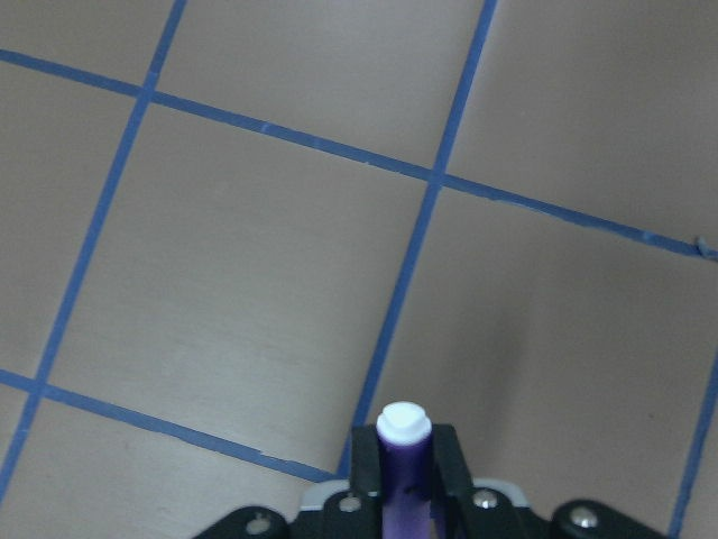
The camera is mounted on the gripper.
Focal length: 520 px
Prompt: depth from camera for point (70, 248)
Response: around 0.401 metres

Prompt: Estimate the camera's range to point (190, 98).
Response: around 0.412 metres

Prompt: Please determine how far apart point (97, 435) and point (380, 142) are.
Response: around 0.308 metres

